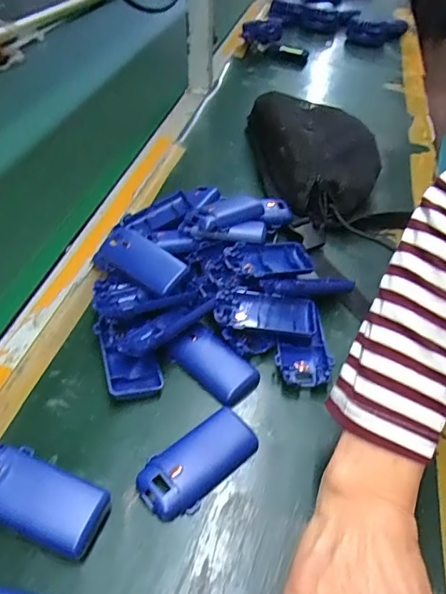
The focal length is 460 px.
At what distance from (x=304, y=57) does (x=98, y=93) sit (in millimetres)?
467

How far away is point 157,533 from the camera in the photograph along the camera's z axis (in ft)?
1.04

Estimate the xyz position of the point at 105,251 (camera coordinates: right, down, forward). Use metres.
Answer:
(-0.118, -0.046, 0.465)

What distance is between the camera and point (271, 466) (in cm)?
35.1

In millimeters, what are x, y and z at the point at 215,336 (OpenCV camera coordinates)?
(-7, 37, 435)

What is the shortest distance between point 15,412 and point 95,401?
0.06 meters

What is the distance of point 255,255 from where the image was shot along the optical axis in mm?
483

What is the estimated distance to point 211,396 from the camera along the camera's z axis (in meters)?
0.39

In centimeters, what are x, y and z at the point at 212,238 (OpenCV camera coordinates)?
(-1.1, -6.2, 48.5)

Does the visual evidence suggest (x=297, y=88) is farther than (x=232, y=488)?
Yes

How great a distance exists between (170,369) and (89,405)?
0.246 feet

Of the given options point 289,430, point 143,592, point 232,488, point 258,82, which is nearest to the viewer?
point 143,592

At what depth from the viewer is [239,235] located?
483 millimetres

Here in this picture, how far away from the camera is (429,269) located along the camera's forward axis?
0.879ft

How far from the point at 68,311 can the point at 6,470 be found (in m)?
0.17

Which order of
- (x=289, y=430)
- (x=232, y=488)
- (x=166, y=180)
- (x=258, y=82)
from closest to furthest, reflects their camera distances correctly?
(x=232, y=488)
(x=289, y=430)
(x=166, y=180)
(x=258, y=82)

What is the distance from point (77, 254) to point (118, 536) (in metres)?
0.31

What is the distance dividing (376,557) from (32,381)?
0.29 metres

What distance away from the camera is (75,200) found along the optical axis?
105.6cm

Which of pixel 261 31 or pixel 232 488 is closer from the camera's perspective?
pixel 232 488

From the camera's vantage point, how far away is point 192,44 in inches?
32.38

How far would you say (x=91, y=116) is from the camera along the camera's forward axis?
0.97 m

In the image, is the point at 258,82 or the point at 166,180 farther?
the point at 258,82
